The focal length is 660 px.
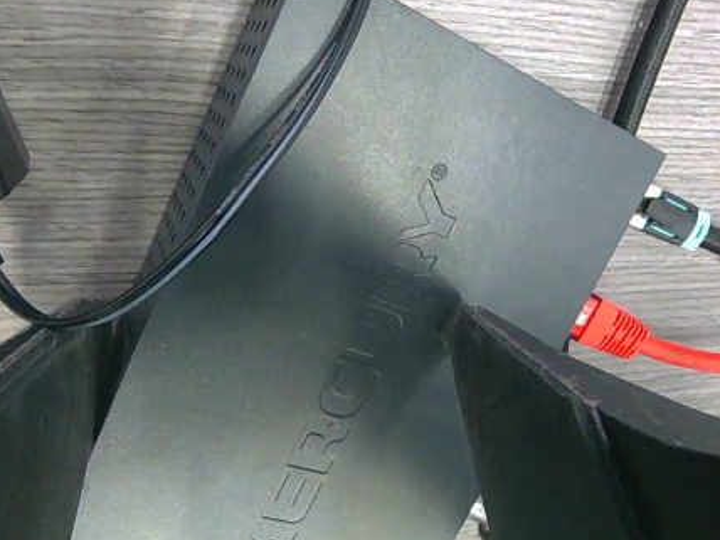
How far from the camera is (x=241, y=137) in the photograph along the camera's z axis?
12.2 cm

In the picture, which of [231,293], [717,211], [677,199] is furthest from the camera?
[717,211]

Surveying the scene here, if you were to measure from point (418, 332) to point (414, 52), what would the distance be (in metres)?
0.06

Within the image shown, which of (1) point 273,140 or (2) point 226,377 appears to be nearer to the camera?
(1) point 273,140

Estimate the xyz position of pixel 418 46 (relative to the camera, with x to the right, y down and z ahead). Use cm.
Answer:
(1.1, -4.3, 12.8)

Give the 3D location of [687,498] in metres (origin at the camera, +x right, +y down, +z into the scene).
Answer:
(0.031, 0.022, 0.067)

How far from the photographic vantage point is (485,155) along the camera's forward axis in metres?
0.14

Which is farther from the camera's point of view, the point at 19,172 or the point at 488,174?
the point at 488,174

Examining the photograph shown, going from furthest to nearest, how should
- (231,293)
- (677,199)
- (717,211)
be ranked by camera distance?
(717,211) > (677,199) > (231,293)

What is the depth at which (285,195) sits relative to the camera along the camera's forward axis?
12.9cm

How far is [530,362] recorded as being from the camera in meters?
0.11

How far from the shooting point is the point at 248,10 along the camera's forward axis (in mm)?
138

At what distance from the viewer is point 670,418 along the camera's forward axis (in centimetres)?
8.7

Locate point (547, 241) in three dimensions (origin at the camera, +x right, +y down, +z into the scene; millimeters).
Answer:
(43, -7, 156)

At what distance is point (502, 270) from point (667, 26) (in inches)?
3.04

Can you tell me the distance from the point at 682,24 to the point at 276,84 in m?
0.12

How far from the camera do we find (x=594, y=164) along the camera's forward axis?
0.15 m

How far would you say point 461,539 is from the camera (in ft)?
0.71

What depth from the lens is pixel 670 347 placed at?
0.643 feet

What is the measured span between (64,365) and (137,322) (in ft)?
0.07

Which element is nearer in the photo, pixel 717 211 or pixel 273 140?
pixel 273 140

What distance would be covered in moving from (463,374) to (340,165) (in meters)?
0.05

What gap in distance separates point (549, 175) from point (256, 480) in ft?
0.31
